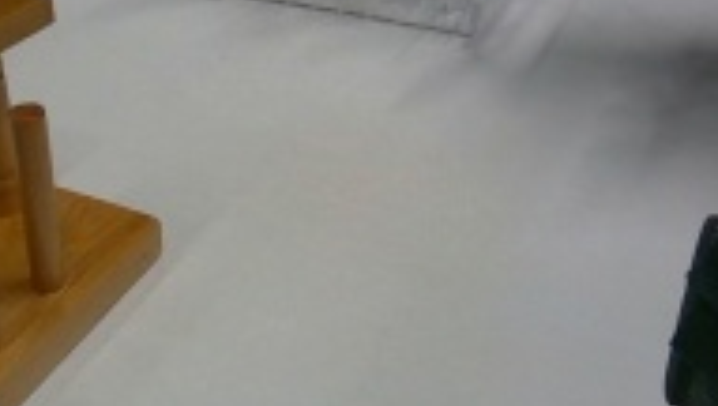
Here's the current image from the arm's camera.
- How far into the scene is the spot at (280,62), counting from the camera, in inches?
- roughly 15.7 inches
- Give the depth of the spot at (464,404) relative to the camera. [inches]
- roughly 8.9 inches
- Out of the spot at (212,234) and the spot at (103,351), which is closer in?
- the spot at (103,351)
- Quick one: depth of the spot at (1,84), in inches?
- roughly 9.0 inches
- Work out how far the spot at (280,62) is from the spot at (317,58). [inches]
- roughly 0.7 inches
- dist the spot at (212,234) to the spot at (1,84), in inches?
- roughly 3.4 inches
